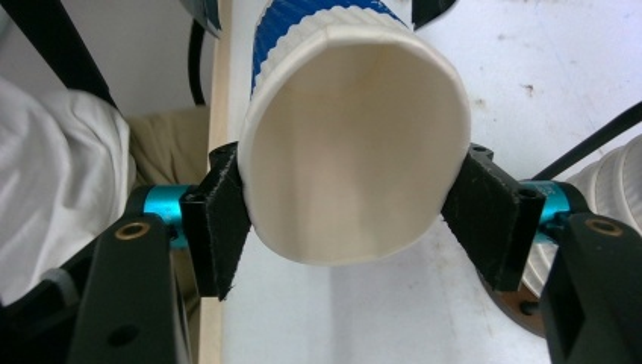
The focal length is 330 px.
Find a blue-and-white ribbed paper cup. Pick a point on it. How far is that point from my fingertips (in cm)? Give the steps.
Where the fingertips would meet: at (347, 200), depth ~ 11.2 cm
Blue-and-white ribbed paper cup: at (355, 137), depth ~ 12.8 cm
Ahead = object depth - fingertip depth = 12.8 - 11.2 = 1.6 cm
Right of the fingertips ~ 0.4 cm
Down from the fingertips ~ -2.4 cm
Straight-line distance = sqrt(ahead**2 + right**2 + down**2) = sqrt(1.6**2 + 0.4**2 + (-2.4)**2) = 2.9 cm
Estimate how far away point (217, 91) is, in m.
0.275
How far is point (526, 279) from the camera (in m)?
0.200
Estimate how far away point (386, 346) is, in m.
0.198
